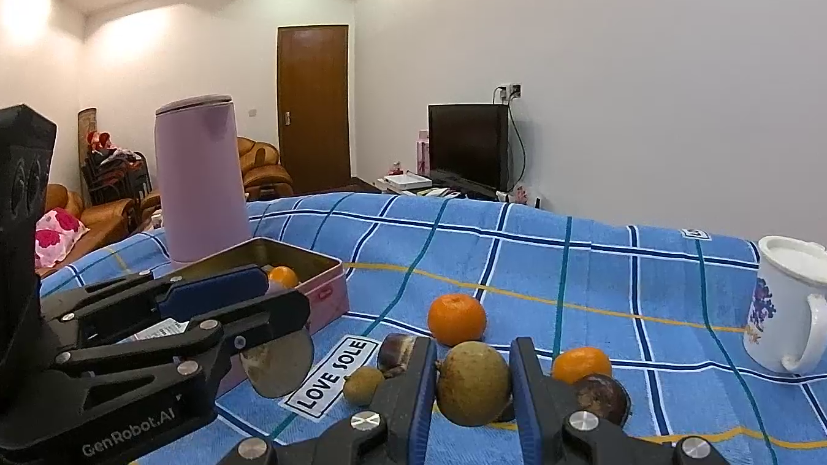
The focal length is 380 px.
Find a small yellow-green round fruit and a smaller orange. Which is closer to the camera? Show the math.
Small yellow-green round fruit: at (473, 372), depth ≈ 10.8 cm
Smaller orange: at (457, 317), depth ≈ 28.7 cm
Compare the depths: 10.8 < 28.7
Answer: small yellow-green round fruit
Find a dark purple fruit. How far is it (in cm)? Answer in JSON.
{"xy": [599, 395], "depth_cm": 19.6}
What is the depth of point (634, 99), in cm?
125.9
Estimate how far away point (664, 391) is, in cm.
22.7
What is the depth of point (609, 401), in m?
0.192
